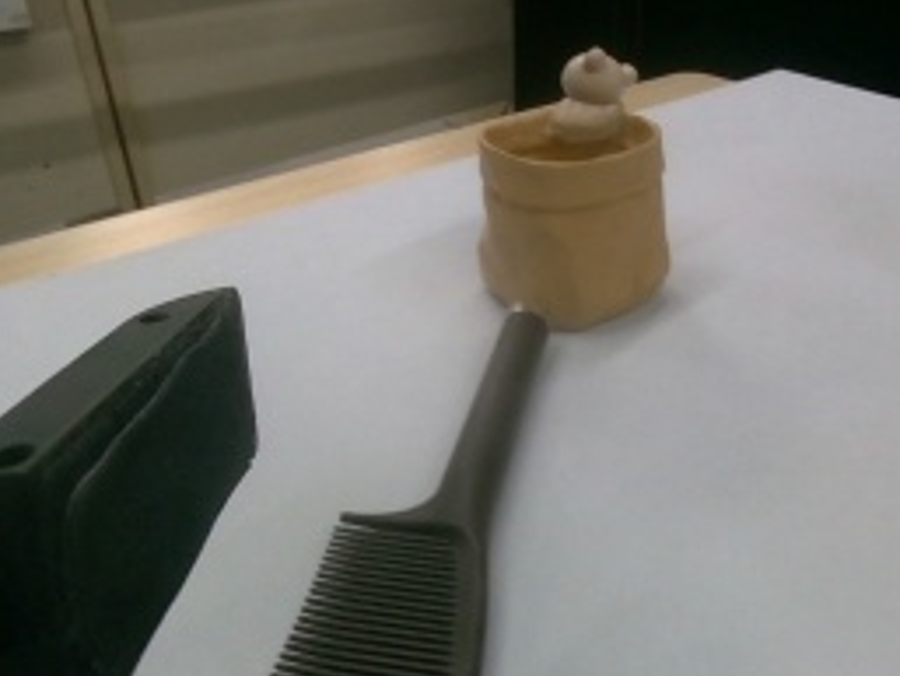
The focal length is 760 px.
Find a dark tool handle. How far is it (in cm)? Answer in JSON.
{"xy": [464, 499], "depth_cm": 22.5}
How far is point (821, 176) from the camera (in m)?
0.476
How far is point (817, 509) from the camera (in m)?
0.239
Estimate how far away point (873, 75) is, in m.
1.064
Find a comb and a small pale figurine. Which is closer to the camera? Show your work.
Comb: pixel (390, 621), depth ≈ 19.3 cm
Small pale figurine: pixel (586, 120), depth ≈ 32.8 cm
Depths: 19.3 < 32.8
Answer: comb
